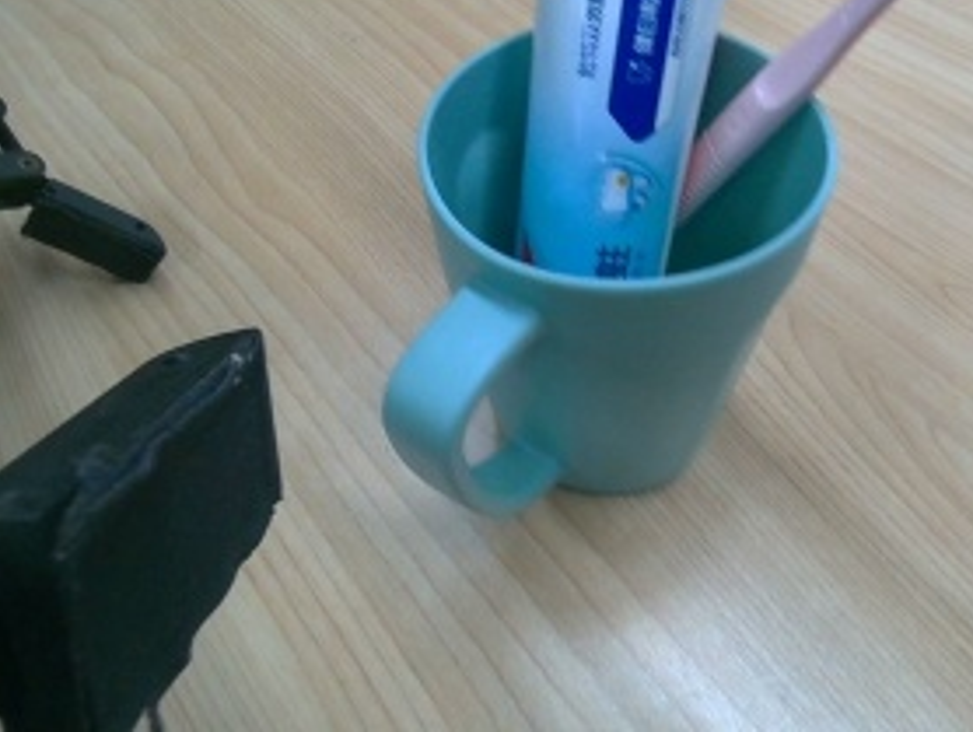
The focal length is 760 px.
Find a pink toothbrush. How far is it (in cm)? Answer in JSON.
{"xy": [806, 40], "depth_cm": 15.5}
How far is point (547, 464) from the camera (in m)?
0.195
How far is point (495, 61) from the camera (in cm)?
17.9
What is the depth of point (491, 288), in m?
0.141
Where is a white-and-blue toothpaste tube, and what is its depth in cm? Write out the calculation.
Location: (617, 68)
Opposite edges: (528, 73), (703, 88)
Apparent size = √((703 - 528)² + (88 - 73)²) = 176 px
Real size ≈ 3.7 cm
Depth = focal length × real size / apparent size = 760 × 3.7 / 176 = 16.0 cm
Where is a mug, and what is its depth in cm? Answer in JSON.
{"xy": [624, 285], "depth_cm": 13.1}
